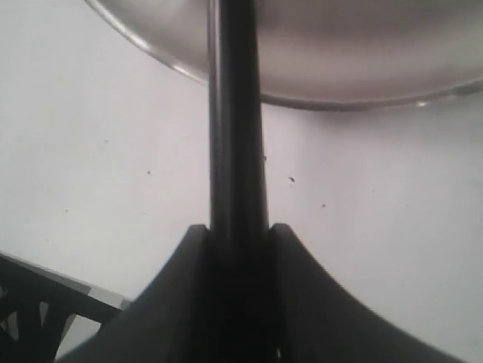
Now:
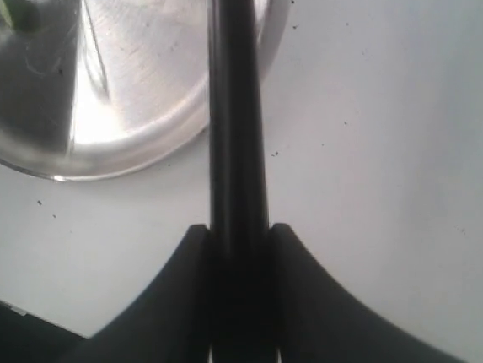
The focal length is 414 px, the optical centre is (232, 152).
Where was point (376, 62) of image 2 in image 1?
out of view
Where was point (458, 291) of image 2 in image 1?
out of view
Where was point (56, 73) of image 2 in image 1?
out of view
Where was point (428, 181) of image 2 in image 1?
out of view
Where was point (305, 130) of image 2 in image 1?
out of view
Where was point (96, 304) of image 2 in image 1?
hidden
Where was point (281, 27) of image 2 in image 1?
out of view
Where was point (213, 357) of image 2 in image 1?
moved
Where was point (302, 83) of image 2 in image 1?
out of view
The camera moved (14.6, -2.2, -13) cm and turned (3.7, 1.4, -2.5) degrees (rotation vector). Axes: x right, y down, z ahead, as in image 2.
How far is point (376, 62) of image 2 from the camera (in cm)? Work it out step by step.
Same point in image 1: out of view, so can't triangulate
Estimated depth: about 26.4 cm
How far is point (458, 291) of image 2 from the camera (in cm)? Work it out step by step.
Same point in image 1: out of view, so can't triangulate
Estimated depth: about 25.7 cm
